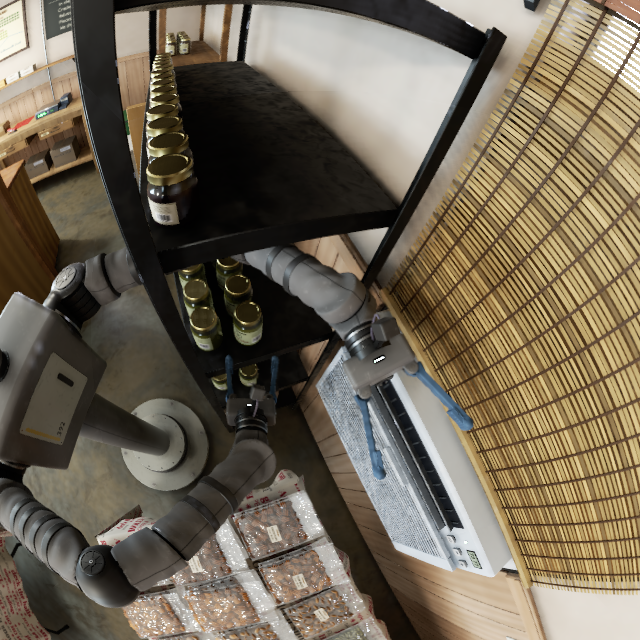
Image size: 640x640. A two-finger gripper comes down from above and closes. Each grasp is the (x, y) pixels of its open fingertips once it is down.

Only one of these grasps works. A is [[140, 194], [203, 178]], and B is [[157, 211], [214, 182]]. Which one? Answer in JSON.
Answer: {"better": "A", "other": "slips"}

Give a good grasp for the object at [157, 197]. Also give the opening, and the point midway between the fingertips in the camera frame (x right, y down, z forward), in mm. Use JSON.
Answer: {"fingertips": [[139, 193], [204, 178]], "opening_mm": 88, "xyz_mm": [-188, -172, 312]}

